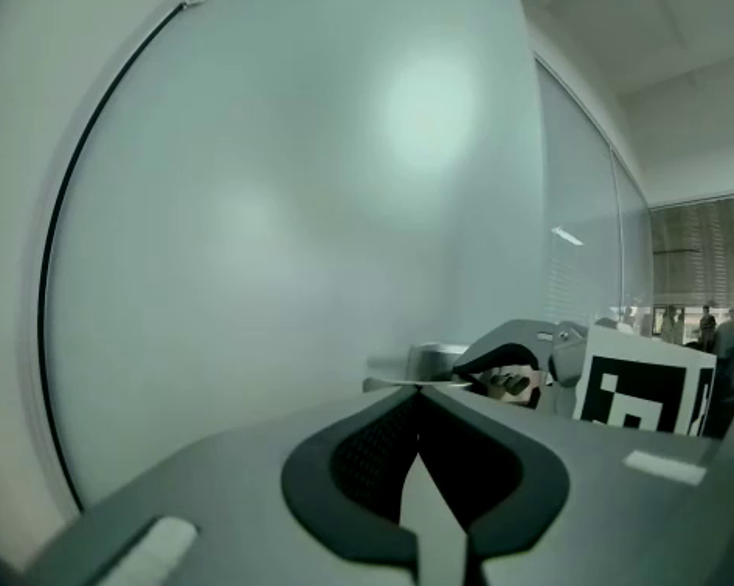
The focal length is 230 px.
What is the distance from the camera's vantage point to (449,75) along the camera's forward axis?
46.9cm

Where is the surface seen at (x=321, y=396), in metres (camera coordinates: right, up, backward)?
(-0.087, -0.189, -0.422)

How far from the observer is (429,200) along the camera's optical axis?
46.9 cm

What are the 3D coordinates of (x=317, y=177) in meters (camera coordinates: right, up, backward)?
(-0.097, 0.209, -0.405)

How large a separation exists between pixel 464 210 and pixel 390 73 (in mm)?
386

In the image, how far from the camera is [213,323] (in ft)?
1.210

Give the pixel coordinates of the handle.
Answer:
(432, 358)

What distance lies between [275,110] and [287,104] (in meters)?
0.028

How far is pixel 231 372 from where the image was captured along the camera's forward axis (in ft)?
1.243

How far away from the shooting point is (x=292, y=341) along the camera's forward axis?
40.6 centimetres

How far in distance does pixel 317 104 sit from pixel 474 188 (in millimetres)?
396

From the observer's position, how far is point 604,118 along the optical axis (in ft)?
2.466

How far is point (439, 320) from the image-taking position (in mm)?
480

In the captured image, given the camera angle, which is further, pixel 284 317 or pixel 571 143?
pixel 571 143

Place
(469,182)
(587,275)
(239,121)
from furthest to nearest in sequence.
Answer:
(587,275) → (469,182) → (239,121)

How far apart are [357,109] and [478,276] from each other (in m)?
0.460

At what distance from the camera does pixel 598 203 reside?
0.709 m
